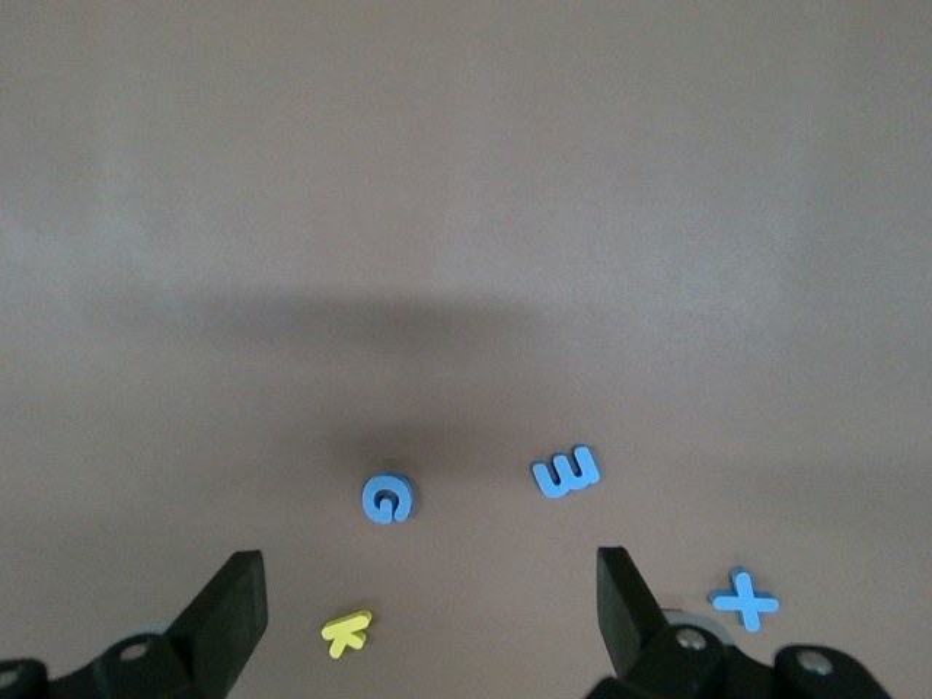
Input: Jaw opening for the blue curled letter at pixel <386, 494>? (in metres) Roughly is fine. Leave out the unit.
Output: 0.03
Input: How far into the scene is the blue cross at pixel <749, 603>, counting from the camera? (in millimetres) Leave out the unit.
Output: 339
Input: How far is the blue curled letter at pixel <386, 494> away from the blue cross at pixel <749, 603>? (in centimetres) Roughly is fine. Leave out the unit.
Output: 23
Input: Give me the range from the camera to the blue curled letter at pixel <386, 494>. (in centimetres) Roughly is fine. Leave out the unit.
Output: 36
